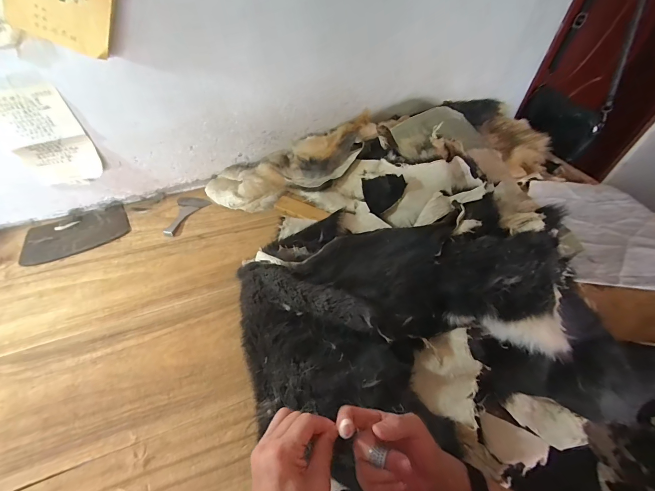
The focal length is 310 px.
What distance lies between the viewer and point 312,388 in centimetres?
41.4

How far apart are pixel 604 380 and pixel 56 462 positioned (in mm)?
825

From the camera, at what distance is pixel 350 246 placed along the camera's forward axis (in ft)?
1.682

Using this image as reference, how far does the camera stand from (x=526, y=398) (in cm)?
47.2

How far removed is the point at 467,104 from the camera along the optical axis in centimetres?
89.6

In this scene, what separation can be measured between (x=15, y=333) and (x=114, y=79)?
0.506 metres

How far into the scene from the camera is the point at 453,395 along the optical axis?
45.4cm

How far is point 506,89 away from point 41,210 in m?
1.295

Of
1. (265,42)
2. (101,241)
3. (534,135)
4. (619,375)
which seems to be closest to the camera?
(619,375)

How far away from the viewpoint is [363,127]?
0.777 m

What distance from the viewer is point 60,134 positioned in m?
0.620

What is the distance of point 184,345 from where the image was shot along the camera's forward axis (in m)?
0.546

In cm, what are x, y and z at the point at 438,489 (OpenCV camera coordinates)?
(11.6, 25.6, 32.1)

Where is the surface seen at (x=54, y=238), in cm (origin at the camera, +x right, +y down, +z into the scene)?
(-62.7, -1.5, 70.3)

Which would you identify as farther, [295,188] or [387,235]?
[295,188]

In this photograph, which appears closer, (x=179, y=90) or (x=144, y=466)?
(x=144, y=466)

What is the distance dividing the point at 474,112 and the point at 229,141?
69.8 cm

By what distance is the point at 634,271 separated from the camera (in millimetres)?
638

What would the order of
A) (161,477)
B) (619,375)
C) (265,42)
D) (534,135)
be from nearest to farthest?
(161,477), (619,375), (265,42), (534,135)

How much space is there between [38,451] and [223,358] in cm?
27.3

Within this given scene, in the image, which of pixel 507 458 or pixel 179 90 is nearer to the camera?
pixel 507 458

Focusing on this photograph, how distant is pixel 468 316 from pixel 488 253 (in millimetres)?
102

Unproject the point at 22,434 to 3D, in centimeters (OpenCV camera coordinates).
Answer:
(-45.2, 28.1, 45.4)
